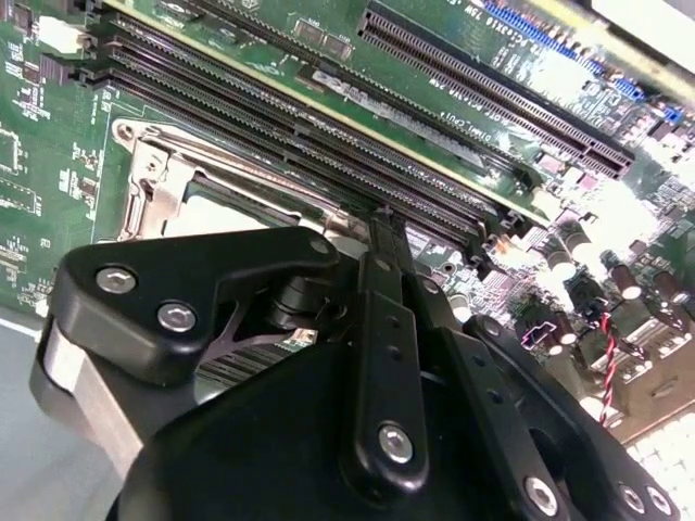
Estimate, in the real 3D scene, the distance from the point at (110, 275) to the point at (569, 73). No need to be exact. -> I'd say 128 millimeters.
From the camera's point of view, which is nearer: the point at (193, 58) or the point at (364, 379)? -> The point at (364, 379), by the look of it.
How far back from the lens is the point at (569, 73)? No need to be exact. -> Maybe 122 millimeters.
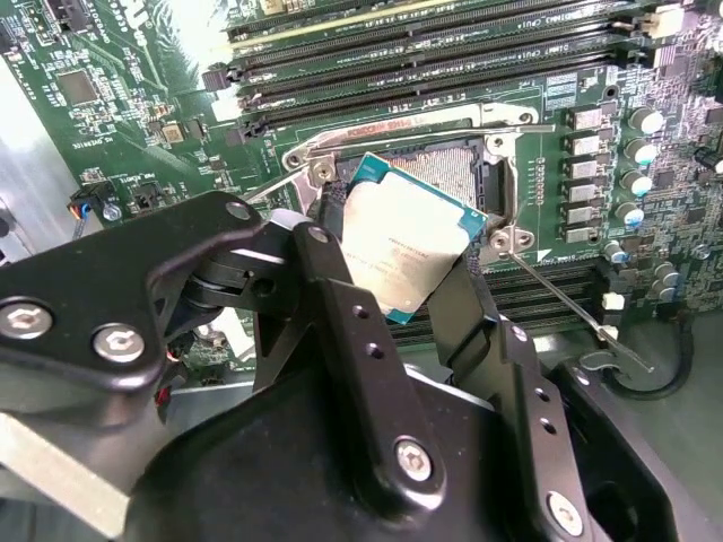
Estimate, in the real 3D scene, the distance from the point at (285, 333) to the point at (667, 243). No need to be exact. -> I'd say 192 millimeters.
From the camera's point of view, which is nearer: the point at (285, 333) or the point at (246, 183)? -> The point at (285, 333), by the look of it.
How far back from the lens is the point at (501, 197)? No need to be exact. -> Maybe 192 millimeters.
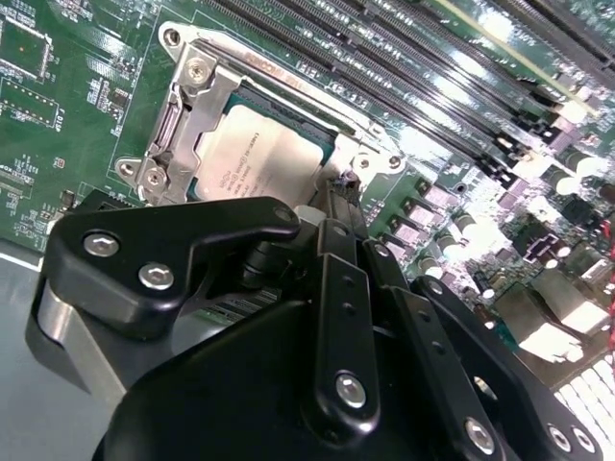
Estimate, in the real 3D scene, the distance from the point at (521, 113) to the point at (192, 243). No need to be exact. -> I'd say 127 millimeters.
From the camera's point of view, which is nearer: the point at (521, 113) or the point at (563, 226)? -> The point at (521, 113), by the look of it.
How far back from the lens is the point at (290, 20)? No need to be exact. -> Maybe 126 millimeters.
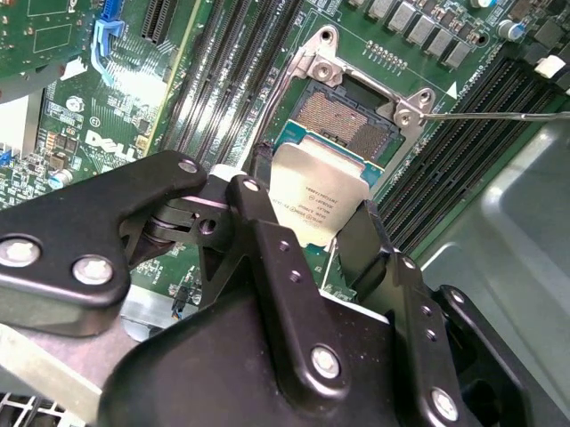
Estimate, in the real 3D scene, the distance from the point at (496, 121) to the point at (367, 69). No need to be exact. -> I'd say 71 millimeters.
From the camera's point of view, which is nearer: the point at (445, 292) or the point at (310, 281)? -> The point at (310, 281), by the look of it.
How far back from the lens is the point at (367, 69)? No need to be exact. -> Maybe 163 millimeters.
